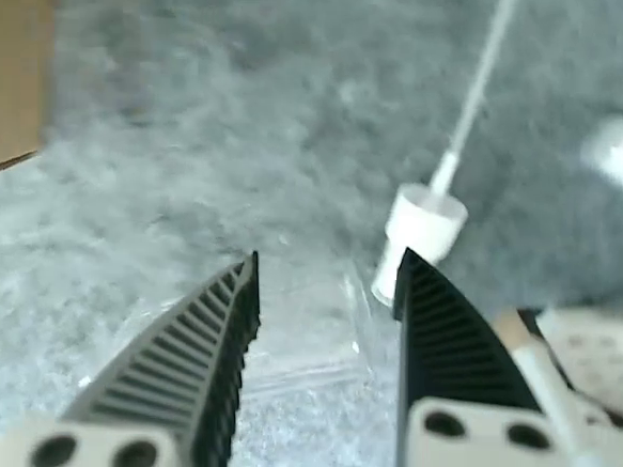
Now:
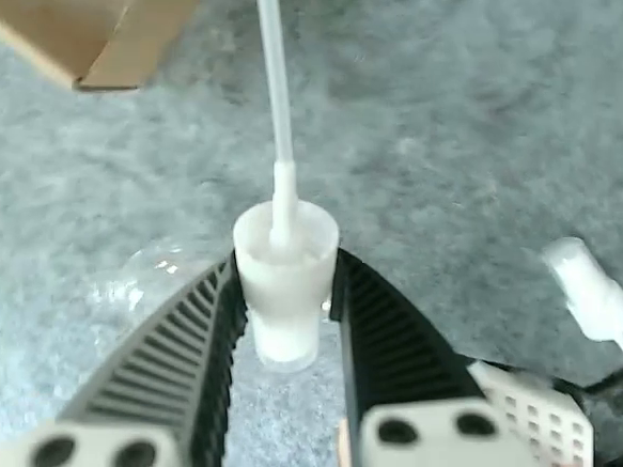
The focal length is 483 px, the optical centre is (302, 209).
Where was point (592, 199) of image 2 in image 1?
[617, 58]
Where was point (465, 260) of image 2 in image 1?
[485, 195]
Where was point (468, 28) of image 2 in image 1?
out of view
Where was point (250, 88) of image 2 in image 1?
[145, 102]
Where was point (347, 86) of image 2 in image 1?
[248, 51]
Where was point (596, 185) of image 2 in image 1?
[616, 38]
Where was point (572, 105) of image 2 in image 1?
out of view
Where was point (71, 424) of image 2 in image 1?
on the gripper
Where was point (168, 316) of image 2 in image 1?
on the gripper
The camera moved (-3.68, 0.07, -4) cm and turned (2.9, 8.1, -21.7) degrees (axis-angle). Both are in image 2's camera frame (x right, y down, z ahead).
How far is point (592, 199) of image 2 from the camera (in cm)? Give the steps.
In image 1: (617, 58)
Lens distortion: small
Without the rotation = (617, 58) rotated by (-2.9, -8.1, 21.7) degrees = (552, 198)
Parallax in x = 552 - 592 = -40 px
Pixels from centre = 552 - 302 = 250 px
Depth = (focal length × move right - pixels from centre × move ahead) / parallax = (483 × (-3.68) - 250 × (-4)) / (-40) = (-1777.44 - (-1000)) / (-40) = -777.44 / (-40) = 19.4 cm
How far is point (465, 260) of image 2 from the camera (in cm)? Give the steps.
In image 1: (485, 195)
Lens distortion: small
Without the rotation = (485, 195) rotated by (-2.9, -8.1, 21.7) degrees = (400, 273)
Parallax in x = 400 - 465 = -65 px
Pixels from centre = 400 - 302 = 98 px
Depth = (focal length × move right - pixels from centre × move ahead) / parallax = (483 × (-3.68) - 98 × (-4)) / (-65) = (-1777.44 - (-392)) / (-65) = -1385.44 / (-65) = 21.3 cm
